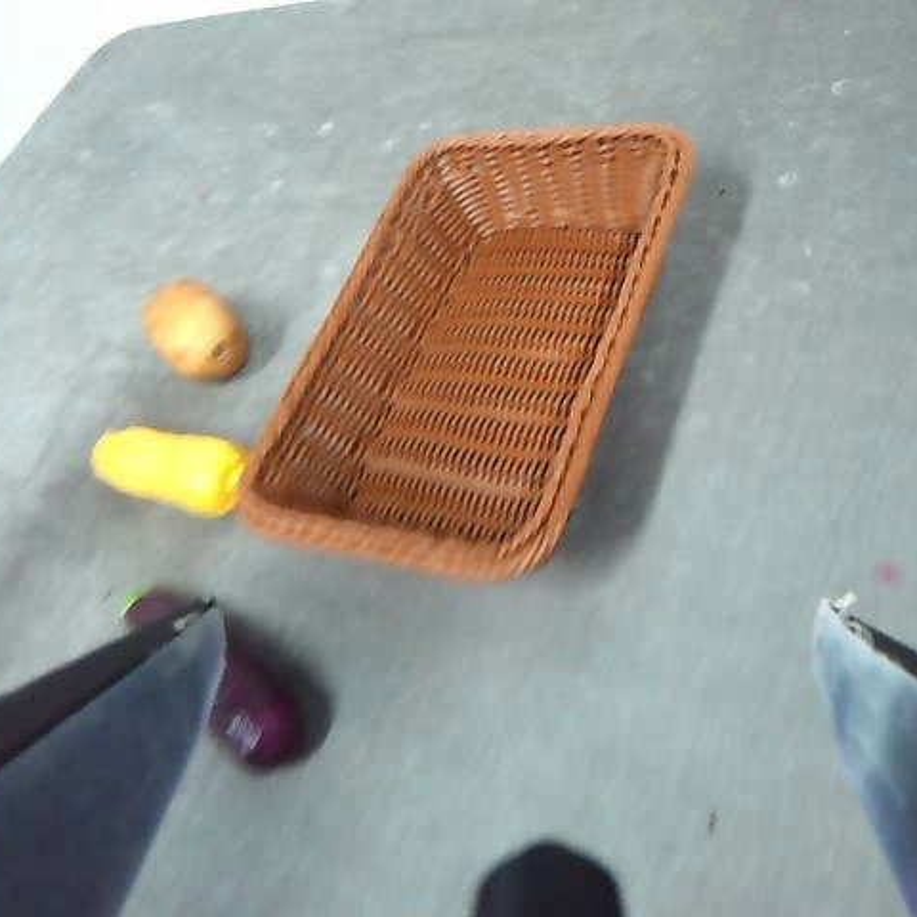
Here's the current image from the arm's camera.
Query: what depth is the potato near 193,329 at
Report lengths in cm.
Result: 57 cm
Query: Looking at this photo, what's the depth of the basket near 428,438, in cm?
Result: 51 cm
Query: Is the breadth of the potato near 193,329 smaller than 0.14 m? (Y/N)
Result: Y
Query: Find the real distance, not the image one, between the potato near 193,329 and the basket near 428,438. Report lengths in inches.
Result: 7 in
